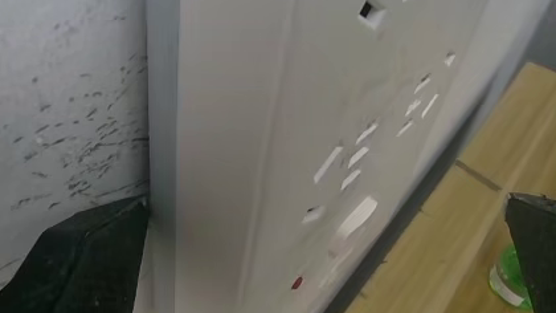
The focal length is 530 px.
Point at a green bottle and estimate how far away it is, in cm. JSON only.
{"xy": [505, 275], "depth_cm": 37.6}
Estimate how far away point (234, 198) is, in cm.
9.7
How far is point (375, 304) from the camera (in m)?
0.37
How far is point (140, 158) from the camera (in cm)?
10.2
